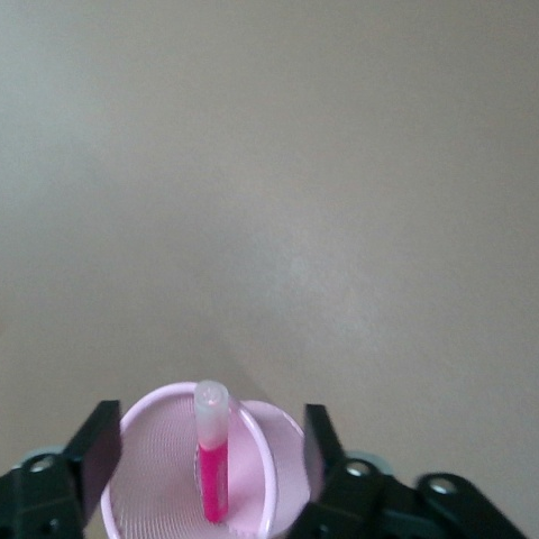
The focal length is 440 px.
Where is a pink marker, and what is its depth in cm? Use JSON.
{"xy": [211, 393], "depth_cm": 18.9}
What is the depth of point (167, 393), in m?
0.210
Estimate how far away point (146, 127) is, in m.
0.412
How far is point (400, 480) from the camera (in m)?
0.248
